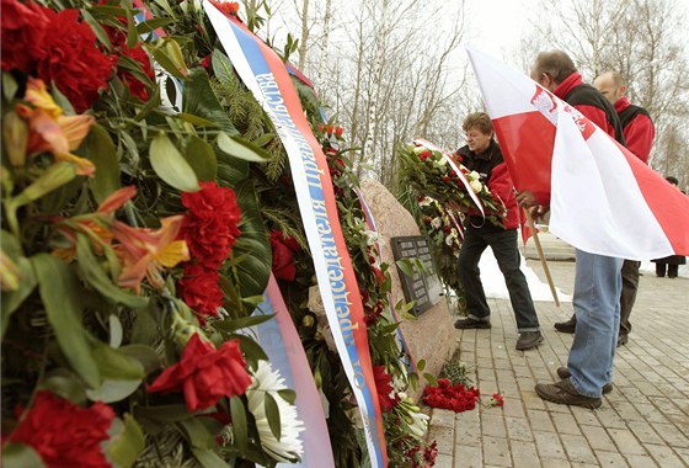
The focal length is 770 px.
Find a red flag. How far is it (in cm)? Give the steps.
Location: (581, 171)
Opposite edges: (468, 51), (687, 253)
Span in the image = √((687 - 468)² + (253 - 51)²) = 298 px
True span ≈ 131.7 cm
Depth = focal length · true span / span in the image = 770 · 131.7 / 298 = 340.3 cm
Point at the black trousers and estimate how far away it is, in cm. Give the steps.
Location: (507, 269)
Opposite edges: (470, 227), (524, 330)
Span in the image = √((524 - 470)² + (330 - 227)²) = 116 px
True span ≈ 76.0 cm
Depth = focal length · true span / span in the image = 770 · 76.0 / 116 = 504.5 cm
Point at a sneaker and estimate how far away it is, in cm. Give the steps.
Location: (566, 394)
Opposite edges: (537, 387), (601, 403)
Span in the image = √((601 - 537)² + (403 - 387)²) = 66 px
True span ≈ 33.6 cm
Depth = focal length · true span / span in the image = 770 · 33.6 / 66 = 392.0 cm
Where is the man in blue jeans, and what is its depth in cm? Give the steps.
Location: (588, 265)
Opposite edges: (561, 51), (593, 405)
Span in the image = √((593 - 561)² + (405 - 51)²) = 355 px
True span ≈ 174.1 cm
Depth = focal length · true span / span in the image = 770 · 174.1 / 355 = 377.6 cm
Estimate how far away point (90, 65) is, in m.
1.78
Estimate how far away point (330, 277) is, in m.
2.43
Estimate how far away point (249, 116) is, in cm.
245.1
